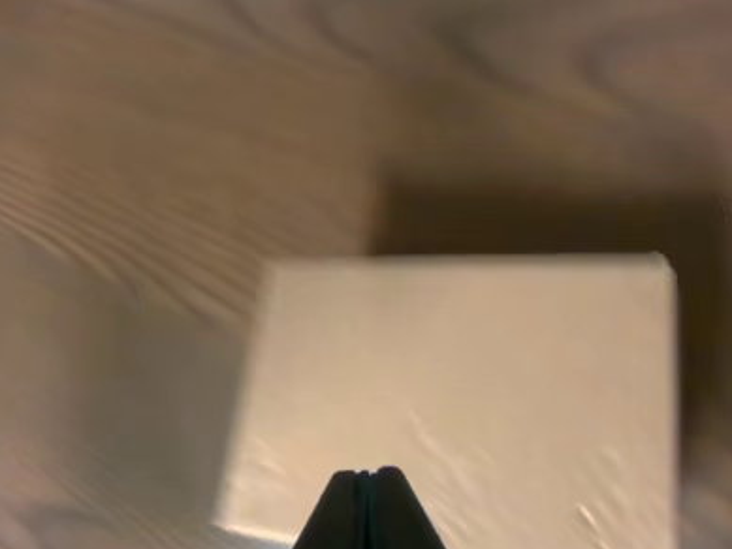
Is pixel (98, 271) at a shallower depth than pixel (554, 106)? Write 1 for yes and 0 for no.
0

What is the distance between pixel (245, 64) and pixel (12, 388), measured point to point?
35.0 centimetres

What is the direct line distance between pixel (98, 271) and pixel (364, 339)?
30.9 centimetres

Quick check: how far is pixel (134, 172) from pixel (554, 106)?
33.6 centimetres

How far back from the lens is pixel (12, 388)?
54.0 centimetres

